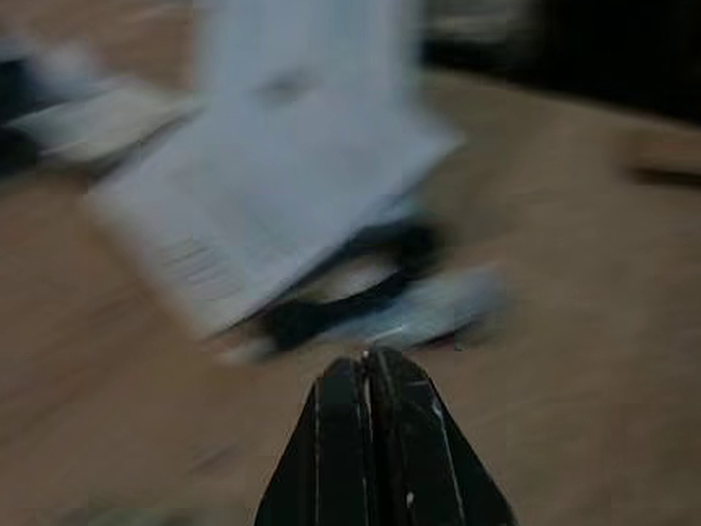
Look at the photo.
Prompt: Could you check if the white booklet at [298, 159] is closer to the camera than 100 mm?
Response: No

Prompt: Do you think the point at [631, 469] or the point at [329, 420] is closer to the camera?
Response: The point at [329, 420]

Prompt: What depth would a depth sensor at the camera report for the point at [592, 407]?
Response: About 249 mm

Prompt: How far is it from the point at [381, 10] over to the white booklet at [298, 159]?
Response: About 91 mm

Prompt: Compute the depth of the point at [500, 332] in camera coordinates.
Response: About 274 mm

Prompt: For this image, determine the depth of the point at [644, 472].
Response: About 230 mm

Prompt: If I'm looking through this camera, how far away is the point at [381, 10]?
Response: About 336 mm

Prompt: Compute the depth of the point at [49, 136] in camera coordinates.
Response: About 360 mm

